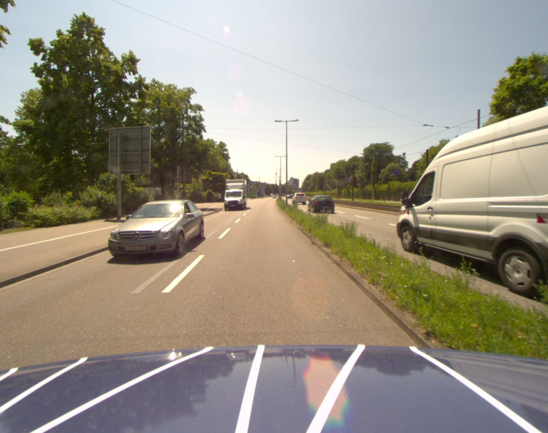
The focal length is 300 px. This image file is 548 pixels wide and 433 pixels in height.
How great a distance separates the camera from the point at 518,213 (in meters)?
4.37

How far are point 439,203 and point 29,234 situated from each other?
14199 mm

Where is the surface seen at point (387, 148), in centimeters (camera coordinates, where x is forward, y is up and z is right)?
(7291, 1678, 2751)

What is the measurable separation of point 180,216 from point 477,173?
23.5 feet

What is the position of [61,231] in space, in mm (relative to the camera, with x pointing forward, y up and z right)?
(12258, -649, -9099)

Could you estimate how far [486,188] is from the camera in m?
5.00

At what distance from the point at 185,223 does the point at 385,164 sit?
7555 cm

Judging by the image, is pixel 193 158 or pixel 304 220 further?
pixel 193 158

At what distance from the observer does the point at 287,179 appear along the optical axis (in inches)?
1133

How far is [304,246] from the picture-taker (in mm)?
8667

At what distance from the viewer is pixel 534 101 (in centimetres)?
2370

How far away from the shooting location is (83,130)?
23998 millimetres

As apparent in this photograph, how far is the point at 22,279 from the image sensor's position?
5803 mm

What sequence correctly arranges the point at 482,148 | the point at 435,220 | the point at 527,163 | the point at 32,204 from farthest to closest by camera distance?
the point at 32,204 > the point at 435,220 > the point at 482,148 > the point at 527,163

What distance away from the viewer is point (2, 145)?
121 ft

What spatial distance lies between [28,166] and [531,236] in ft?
129

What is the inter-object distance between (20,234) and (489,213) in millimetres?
14818

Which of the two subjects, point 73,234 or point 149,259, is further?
point 73,234

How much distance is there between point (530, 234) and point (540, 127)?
1.45 meters

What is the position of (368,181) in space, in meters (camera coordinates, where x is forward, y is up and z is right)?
(73.60, 8.62, 22.93)

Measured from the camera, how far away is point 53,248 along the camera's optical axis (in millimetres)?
8776

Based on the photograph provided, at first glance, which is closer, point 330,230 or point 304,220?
point 330,230

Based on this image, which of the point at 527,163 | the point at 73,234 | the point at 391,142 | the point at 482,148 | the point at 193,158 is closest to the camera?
the point at 527,163
